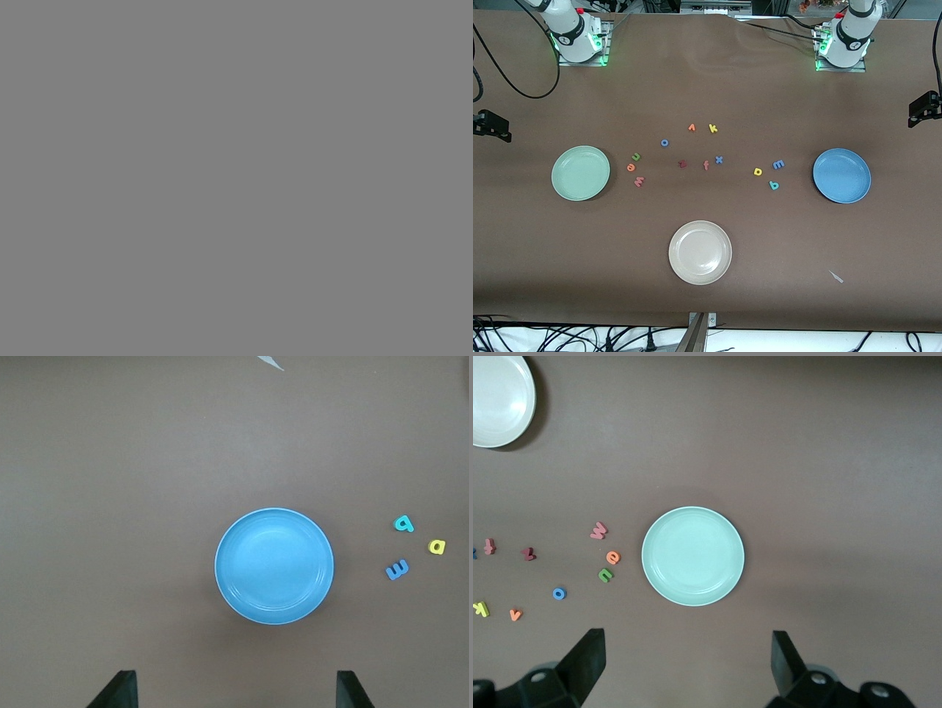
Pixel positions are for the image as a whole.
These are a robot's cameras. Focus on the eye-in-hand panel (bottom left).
Is the gap between the fingertips and the blue plate at (274, 566) smaller than 20 centimeters?
(A) Yes
(B) No
B
